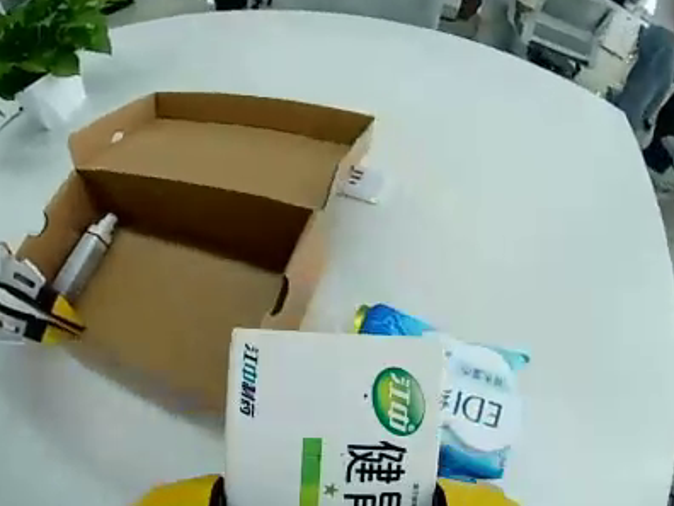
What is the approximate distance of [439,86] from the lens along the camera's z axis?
22.03 inches

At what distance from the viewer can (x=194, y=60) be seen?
0.637 meters

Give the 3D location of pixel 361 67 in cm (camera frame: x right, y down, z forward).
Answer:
(4.9, -33.7, 58.6)

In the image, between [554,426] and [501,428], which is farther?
[554,426]

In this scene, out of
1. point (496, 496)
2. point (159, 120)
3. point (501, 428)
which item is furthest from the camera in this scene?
point (159, 120)

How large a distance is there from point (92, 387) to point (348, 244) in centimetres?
30.2

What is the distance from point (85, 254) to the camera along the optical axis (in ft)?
1.086

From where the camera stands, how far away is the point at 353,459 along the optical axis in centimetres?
8.4

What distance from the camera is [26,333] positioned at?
0.801 ft

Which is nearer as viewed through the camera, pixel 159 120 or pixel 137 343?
pixel 137 343

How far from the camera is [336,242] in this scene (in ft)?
1.214

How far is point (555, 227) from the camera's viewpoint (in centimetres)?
39.4

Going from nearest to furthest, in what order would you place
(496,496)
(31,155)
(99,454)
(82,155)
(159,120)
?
(496,496) < (99,454) < (82,155) < (159,120) < (31,155)

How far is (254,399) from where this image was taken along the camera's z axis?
8.9 cm

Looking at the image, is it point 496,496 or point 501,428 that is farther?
point 501,428

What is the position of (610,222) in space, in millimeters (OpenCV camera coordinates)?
(395, -66, 411)

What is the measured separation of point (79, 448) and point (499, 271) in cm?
46.9

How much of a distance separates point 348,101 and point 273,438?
51.8 cm

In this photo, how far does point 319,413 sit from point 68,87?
0.818m

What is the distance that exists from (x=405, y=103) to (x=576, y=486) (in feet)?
1.777

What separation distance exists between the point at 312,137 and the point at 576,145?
454 mm

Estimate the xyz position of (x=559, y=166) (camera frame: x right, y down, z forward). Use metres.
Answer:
(0.337, -0.148, 0.464)

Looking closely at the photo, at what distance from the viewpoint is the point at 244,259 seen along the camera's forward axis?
35.3 cm
